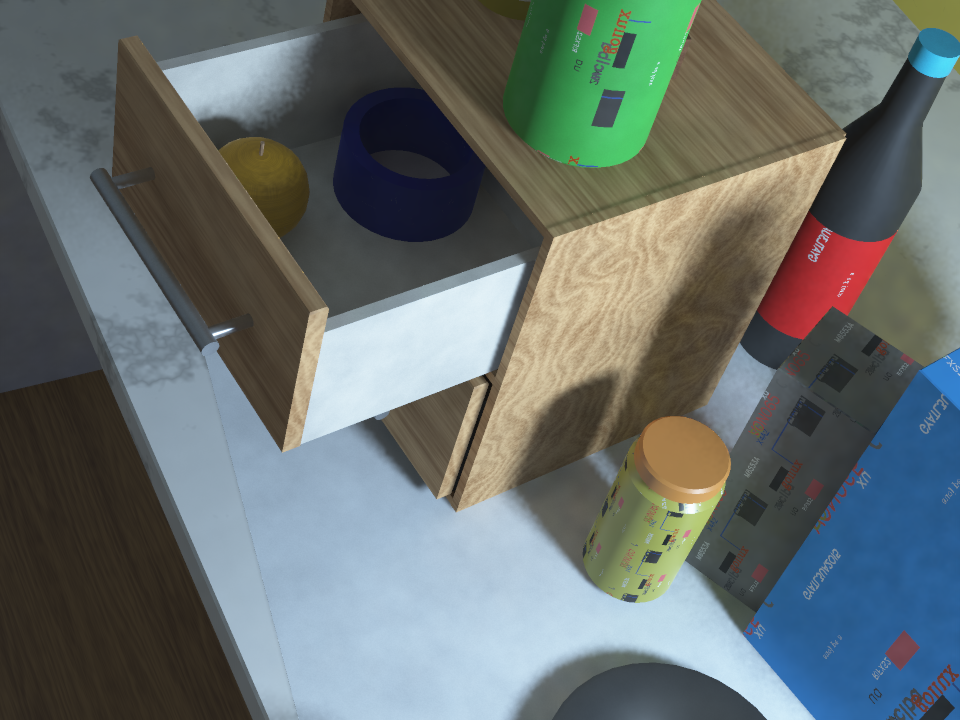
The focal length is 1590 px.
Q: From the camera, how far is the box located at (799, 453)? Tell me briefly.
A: Roughly 98.3 cm.
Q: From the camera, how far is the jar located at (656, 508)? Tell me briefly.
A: Roughly 99.0 cm.
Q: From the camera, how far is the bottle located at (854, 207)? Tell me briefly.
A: Roughly 111.0 cm.
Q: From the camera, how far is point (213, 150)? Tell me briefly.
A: Roughly 88.6 cm.
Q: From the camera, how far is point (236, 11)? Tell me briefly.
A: Roughly 138.0 cm.
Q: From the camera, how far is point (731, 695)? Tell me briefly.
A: Roughly 102.8 cm.
